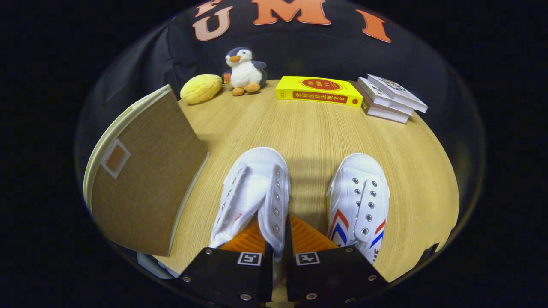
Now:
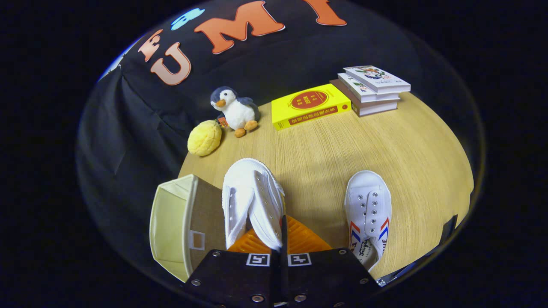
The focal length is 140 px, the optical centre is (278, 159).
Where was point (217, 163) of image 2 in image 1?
[200, 111]
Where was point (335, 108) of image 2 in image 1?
[344, 98]
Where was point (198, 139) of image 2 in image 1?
[194, 84]
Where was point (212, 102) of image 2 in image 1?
[228, 56]
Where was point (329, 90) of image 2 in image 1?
[344, 85]
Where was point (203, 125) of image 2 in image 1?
[206, 75]
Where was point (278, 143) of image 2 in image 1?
[271, 109]
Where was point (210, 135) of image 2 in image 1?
[208, 84]
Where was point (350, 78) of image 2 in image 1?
[370, 83]
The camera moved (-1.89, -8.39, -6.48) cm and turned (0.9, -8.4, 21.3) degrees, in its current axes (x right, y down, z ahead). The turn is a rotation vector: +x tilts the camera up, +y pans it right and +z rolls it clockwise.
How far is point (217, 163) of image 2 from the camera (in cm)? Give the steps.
In image 1: (200, 111)
Lens distortion: too large to triangulate
Depth by eye ≈ 48.1 cm
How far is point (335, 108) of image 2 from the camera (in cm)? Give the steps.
In image 1: (344, 98)
Lens distortion: too large to triangulate
Depth by eye ≈ 38.1 cm
